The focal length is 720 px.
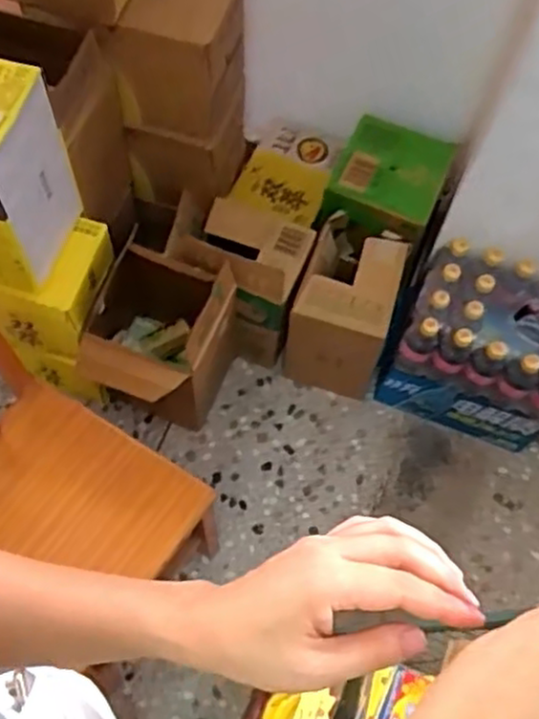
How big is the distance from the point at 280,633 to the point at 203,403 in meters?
1.218

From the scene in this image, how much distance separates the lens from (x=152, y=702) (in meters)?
1.320

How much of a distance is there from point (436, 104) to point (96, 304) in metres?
0.946

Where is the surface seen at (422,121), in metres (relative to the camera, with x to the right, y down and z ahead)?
(0.351, -0.547, 1.712)

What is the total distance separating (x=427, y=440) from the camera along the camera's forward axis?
5.099ft

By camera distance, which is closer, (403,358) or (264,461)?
(403,358)

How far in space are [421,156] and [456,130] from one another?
23.0 cm

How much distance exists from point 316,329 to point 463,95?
65.4cm

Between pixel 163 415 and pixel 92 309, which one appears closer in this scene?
pixel 92 309

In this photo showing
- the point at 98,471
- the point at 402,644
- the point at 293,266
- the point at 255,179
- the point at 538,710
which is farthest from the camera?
the point at 255,179

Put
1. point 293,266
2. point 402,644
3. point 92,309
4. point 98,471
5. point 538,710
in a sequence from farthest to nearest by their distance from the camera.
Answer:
point 293,266 → point 92,309 → point 98,471 → point 402,644 → point 538,710

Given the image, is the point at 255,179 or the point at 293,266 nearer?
the point at 293,266

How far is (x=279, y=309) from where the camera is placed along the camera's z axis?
4.543 feet

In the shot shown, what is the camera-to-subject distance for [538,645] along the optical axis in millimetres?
299

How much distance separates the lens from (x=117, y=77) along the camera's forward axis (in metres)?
1.206

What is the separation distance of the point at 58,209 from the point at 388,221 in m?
0.643

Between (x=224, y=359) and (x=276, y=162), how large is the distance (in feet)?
1.476

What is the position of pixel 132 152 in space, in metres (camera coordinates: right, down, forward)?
(-0.269, -0.402, 1.404)

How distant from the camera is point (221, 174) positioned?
143.4 centimetres

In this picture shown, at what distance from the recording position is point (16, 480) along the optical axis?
109.0 cm

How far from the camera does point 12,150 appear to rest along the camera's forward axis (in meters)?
1.011

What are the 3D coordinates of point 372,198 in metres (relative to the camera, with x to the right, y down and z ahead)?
(0.198, -0.314, 1.435)

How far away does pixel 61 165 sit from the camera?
1.094 m
